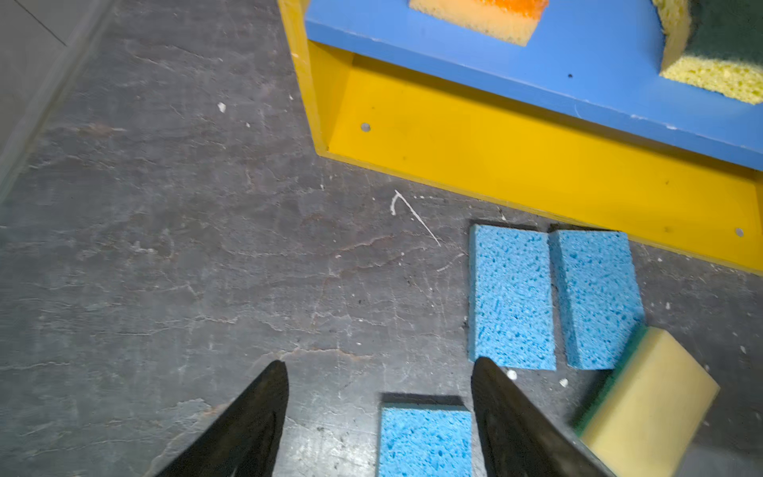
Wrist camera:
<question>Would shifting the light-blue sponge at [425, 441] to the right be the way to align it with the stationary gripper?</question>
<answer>no</answer>
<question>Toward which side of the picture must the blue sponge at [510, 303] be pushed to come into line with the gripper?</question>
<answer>left</answer>
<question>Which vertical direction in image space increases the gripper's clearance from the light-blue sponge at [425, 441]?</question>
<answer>up</answer>
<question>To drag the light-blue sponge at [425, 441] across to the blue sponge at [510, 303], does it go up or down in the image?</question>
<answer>up</answer>
